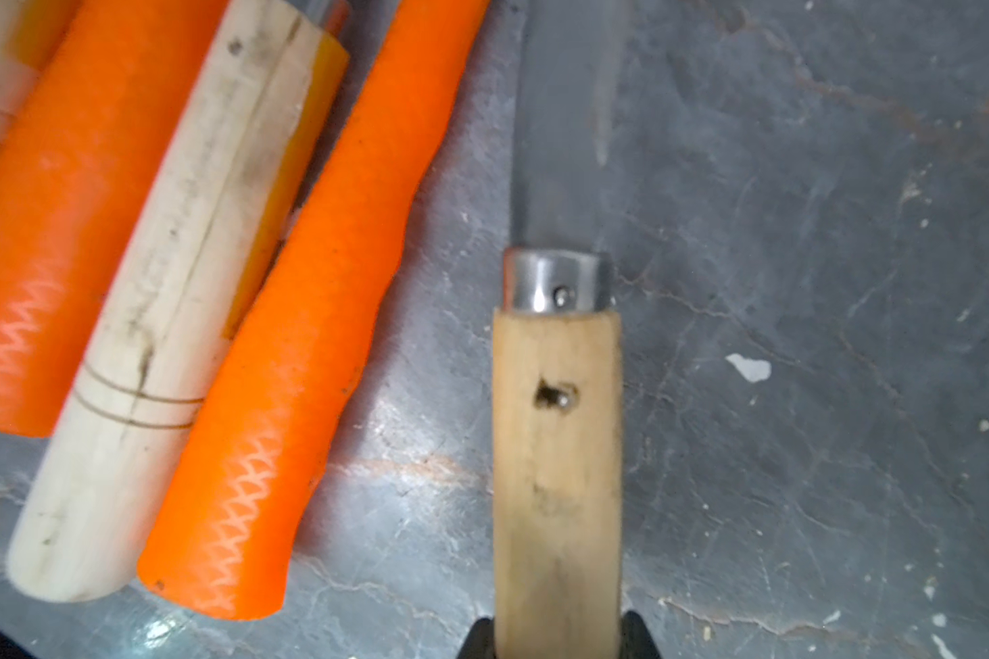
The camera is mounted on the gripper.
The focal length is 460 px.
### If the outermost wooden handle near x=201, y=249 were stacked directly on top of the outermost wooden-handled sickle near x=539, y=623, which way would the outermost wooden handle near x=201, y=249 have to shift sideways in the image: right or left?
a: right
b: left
a

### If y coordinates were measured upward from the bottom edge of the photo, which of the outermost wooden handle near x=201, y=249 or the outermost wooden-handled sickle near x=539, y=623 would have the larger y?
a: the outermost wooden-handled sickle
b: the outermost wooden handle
b

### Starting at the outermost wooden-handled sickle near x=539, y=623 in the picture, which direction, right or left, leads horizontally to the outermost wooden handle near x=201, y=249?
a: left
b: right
a

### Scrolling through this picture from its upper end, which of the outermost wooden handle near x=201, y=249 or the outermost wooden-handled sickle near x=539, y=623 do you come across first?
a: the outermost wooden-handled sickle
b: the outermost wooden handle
b

